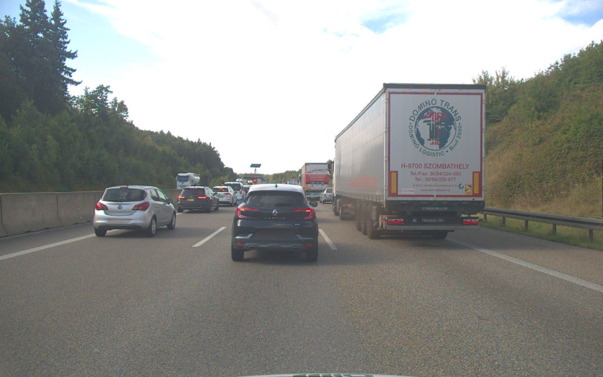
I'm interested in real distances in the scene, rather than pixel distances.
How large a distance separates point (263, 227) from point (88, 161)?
7271 cm

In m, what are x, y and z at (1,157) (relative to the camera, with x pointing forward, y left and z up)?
(52.51, 31.58, 2.79)

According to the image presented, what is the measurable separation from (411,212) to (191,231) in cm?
743

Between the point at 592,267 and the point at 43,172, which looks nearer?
the point at 592,267

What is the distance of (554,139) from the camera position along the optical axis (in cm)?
2820

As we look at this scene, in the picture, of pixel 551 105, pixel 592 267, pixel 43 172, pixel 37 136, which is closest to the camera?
pixel 592 267

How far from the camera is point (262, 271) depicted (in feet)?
30.4

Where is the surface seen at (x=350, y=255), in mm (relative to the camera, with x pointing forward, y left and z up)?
(11617, -1005, -1526)

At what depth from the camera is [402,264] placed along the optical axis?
10.0 m

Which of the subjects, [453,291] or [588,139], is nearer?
[453,291]

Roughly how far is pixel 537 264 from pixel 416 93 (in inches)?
187

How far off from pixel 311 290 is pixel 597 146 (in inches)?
876

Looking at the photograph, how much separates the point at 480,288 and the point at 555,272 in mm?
2508

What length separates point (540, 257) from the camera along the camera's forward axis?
11502mm

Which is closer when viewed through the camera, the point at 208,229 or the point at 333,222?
the point at 208,229

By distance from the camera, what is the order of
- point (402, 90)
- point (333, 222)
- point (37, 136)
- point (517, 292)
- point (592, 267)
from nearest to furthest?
point (517, 292), point (592, 267), point (402, 90), point (333, 222), point (37, 136)

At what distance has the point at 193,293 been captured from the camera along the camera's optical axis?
23.9ft

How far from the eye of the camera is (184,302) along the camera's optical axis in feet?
22.1

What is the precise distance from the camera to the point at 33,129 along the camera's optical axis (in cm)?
6996

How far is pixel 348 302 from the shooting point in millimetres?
6828

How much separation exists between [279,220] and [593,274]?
5832 mm

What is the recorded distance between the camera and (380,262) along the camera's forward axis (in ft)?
34.0

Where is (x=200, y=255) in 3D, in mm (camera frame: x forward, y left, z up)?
(11355, 2375, -1488)
